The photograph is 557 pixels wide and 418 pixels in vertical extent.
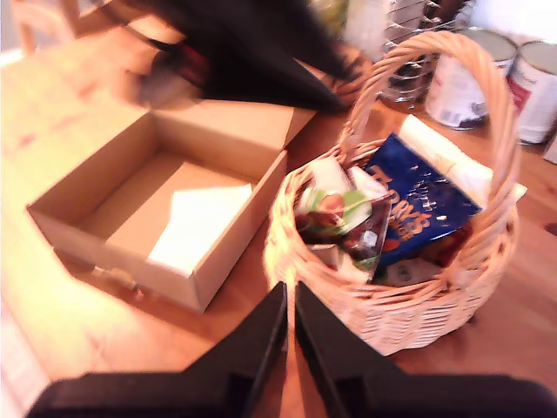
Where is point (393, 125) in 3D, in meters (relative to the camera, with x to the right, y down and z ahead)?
(0.173, -0.136, 0.627)

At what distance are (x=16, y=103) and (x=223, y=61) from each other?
1.994ft

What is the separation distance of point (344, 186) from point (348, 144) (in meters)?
0.050

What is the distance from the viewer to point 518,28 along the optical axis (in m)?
0.603

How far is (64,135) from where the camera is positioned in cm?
59.1

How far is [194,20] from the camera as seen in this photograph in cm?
20.2

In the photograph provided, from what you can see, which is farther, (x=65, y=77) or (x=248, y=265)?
(x=65, y=77)

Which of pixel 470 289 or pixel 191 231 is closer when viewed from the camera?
pixel 470 289

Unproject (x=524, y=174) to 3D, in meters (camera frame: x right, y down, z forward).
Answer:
(0.337, -0.051, 0.556)

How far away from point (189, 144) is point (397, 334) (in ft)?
1.195

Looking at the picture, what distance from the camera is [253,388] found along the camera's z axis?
0.073 meters

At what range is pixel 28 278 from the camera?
427mm

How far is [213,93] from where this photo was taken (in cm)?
22.2

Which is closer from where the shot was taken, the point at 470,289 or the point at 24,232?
the point at 470,289

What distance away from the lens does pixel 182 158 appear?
0.561 m

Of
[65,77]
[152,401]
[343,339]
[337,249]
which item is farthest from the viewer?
[65,77]

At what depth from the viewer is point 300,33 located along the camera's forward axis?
0.236 metres

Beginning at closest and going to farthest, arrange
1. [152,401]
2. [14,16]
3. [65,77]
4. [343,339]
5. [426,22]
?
1. [152,401]
2. [343,339]
3. [426,22]
4. [65,77]
5. [14,16]

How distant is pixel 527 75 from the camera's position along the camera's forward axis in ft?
1.781

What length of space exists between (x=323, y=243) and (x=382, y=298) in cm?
7.8

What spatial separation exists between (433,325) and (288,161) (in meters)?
0.320

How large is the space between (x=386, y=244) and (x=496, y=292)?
169mm

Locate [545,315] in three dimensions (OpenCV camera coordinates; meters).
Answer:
(0.271, 0.109, 0.411)
